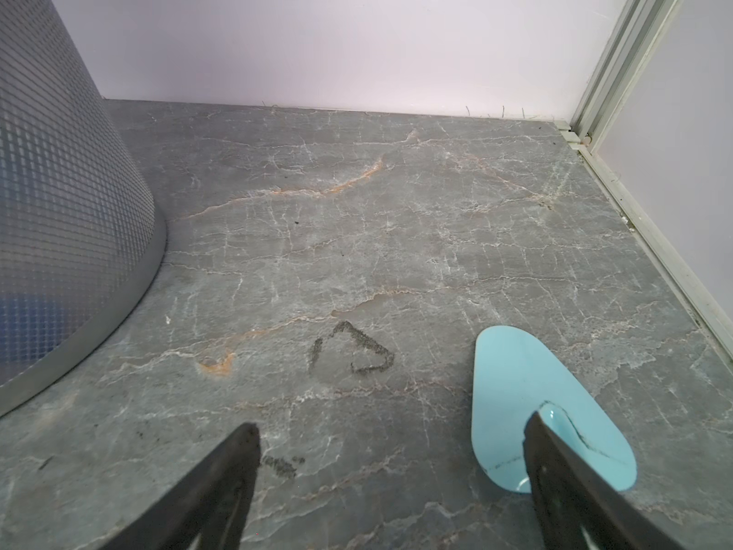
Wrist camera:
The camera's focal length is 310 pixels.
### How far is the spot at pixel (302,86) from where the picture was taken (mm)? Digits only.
384

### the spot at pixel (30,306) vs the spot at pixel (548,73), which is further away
spot at pixel (548,73)

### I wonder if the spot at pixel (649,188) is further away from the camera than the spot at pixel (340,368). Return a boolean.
True

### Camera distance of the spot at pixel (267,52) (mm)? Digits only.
361

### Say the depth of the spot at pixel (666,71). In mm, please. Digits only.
290

